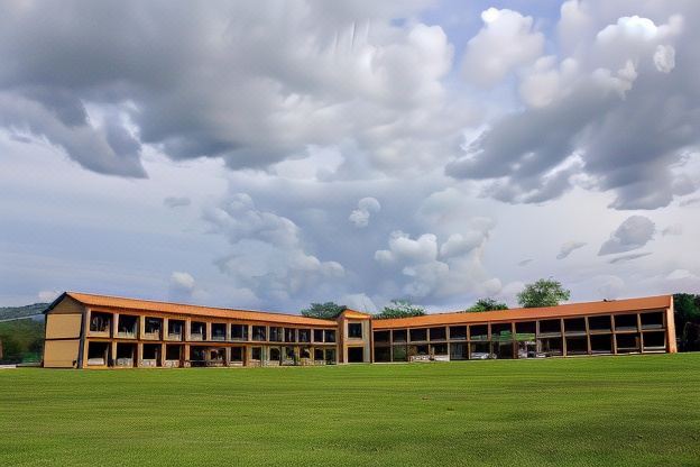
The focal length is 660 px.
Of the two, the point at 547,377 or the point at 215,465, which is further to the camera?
the point at 547,377

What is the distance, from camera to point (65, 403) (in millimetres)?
21156

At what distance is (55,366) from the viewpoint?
73438mm

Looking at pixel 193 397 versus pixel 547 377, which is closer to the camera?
pixel 193 397

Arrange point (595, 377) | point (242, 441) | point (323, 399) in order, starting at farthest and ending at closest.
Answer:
1. point (595, 377)
2. point (323, 399)
3. point (242, 441)

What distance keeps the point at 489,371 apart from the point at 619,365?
411 inches

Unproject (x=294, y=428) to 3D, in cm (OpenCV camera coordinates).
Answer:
(-114, 401, 1356)

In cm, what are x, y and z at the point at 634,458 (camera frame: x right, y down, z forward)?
(414, 327, 957)

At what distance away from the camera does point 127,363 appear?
7688 cm

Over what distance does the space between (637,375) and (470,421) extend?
23976 millimetres

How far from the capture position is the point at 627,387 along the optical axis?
23688 millimetres

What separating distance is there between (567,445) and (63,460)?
7846 mm

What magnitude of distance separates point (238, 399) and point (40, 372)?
38.7 m

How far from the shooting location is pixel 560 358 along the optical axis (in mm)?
71688

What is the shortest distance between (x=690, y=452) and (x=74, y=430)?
1138 cm

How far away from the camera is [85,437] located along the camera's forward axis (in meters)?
12.4

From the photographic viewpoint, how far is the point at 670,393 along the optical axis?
20156 millimetres

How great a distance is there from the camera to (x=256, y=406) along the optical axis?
63.2 ft

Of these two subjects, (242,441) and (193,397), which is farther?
(193,397)

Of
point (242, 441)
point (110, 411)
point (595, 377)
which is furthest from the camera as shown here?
point (595, 377)

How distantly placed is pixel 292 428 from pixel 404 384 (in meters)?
18.5

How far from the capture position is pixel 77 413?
17375mm

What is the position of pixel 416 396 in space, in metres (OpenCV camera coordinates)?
(2.25, 5.50, 22.17)
